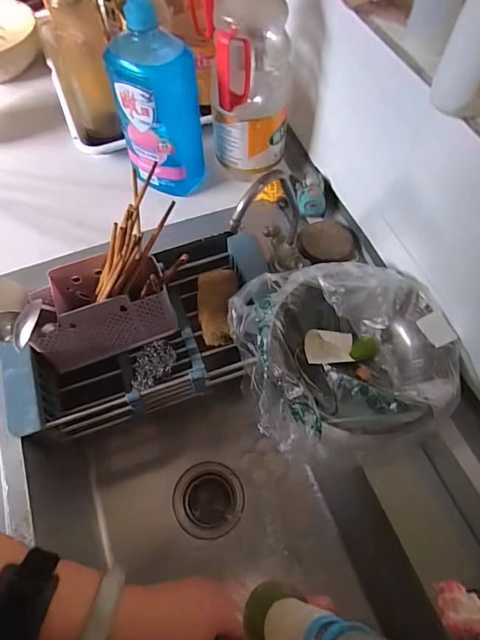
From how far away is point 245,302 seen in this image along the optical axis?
54.2cm

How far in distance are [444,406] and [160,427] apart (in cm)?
56.6

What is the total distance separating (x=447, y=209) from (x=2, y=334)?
658 millimetres

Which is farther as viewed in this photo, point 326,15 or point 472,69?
point 326,15

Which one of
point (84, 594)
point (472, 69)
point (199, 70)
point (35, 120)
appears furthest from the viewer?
point (35, 120)

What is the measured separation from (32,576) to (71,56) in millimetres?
669

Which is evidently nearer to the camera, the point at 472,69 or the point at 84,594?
the point at 84,594

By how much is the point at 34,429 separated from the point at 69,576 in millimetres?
248

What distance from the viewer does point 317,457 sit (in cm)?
43.8

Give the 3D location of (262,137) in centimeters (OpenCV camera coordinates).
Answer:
(3.2, -26.2, 60.2)

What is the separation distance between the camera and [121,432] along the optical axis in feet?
2.787

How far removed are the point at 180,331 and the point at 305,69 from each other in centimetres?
42.3

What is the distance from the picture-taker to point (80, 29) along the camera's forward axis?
0.580 meters

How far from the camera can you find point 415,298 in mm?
502

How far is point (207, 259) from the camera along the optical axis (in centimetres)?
64.5

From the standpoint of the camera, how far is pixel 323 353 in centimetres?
52.5

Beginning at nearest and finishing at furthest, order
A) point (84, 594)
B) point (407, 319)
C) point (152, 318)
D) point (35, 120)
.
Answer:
point (84, 594) → point (407, 319) → point (152, 318) → point (35, 120)

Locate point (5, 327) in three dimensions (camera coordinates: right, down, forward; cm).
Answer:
(-28.5, 0.9, 50.9)

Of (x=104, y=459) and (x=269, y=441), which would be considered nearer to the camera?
(x=269, y=441)

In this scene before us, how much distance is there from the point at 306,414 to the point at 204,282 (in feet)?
0.932

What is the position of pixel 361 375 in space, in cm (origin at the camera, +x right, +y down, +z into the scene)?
(14.8, 6.7, 51.1)

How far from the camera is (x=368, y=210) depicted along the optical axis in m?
0.675

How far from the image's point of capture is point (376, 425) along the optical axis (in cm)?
44.1
